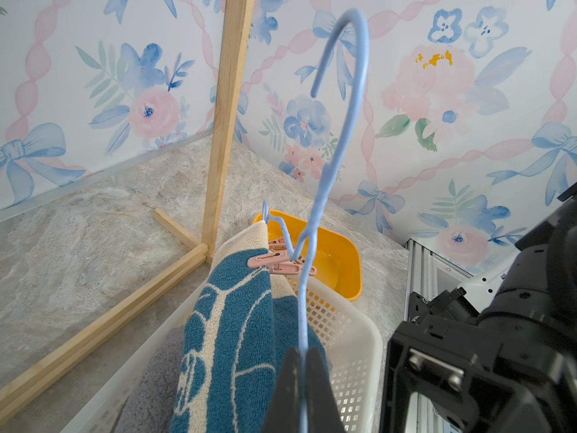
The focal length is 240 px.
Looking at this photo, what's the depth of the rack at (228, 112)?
11.7 inches

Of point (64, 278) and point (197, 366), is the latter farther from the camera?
No

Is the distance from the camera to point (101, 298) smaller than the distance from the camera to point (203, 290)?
No

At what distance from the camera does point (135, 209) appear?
20.3 inches

